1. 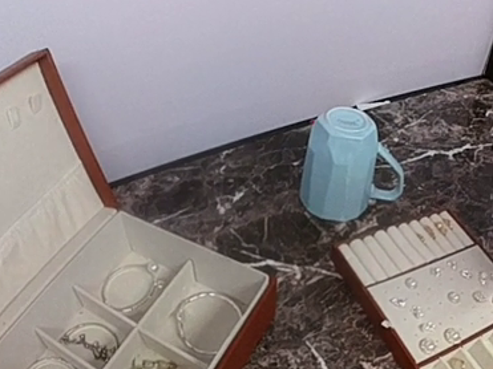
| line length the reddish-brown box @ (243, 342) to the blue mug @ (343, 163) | 209 millimeters. |
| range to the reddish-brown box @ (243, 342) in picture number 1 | 349 millimeters. |
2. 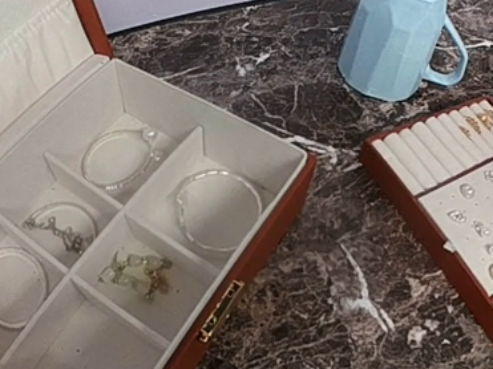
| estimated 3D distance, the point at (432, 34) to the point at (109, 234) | 296 millimeters. |
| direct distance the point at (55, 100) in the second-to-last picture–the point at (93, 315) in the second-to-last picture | 201 millimeters. |
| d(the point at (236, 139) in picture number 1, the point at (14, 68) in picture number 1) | 363 millimeters. |
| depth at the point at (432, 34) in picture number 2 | 349 millimeters. |
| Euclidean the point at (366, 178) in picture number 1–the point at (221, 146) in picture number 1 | 217 millimeters. |
